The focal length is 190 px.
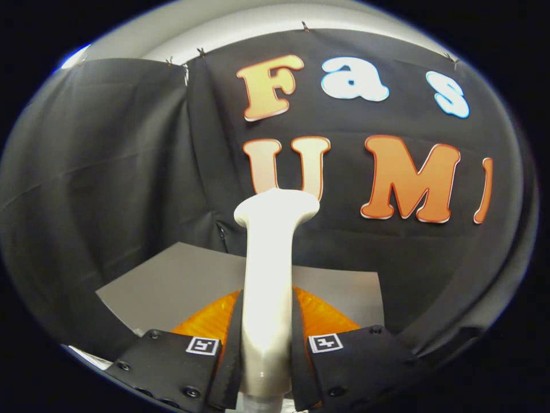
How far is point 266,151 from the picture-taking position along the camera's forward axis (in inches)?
26.40

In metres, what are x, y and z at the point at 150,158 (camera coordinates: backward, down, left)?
(-0.577, -0.215, 0.468)

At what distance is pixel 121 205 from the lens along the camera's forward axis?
48.0cm

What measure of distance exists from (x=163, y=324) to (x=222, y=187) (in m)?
0.700

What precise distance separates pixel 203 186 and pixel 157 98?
1.782 feet

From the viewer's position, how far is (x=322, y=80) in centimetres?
49.9

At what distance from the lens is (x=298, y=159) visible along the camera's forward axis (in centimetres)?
62.9

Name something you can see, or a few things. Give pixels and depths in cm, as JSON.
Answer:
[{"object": "grey tabletop", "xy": [164, 281], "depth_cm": 31.0}, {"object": "orange garment", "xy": [321, 315], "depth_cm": 9.0}]

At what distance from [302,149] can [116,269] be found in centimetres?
81.2

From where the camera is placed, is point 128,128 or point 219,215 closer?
point 128,128

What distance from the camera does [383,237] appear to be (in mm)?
579

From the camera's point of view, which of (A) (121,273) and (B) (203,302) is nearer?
(B) (203,302)

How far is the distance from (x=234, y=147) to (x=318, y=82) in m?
0.453

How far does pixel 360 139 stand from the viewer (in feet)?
1.691

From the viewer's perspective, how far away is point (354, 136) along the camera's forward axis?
521 mm

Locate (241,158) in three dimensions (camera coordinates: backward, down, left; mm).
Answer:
(-738, -229, 135)

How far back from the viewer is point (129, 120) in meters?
0.461

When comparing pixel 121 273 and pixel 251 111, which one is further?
pixel 251 111
